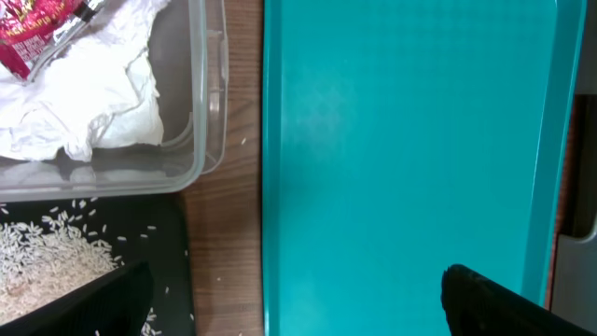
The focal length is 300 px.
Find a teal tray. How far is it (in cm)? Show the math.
Pixel: (420, 87)
Edges: (263, 168), (561, 168)
Apparent size = 561 - 263 = 298 px
True size ~ 30.0 cm
Depth = focal length * true size / apparent size = 300 * 30.0 / 298 = 30.2 cm
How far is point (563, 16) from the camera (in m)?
0.291
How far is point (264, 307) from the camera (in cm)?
29.2
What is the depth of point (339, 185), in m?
0.288
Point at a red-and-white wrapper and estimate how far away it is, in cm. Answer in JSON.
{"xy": [42, 23], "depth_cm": 20.6}
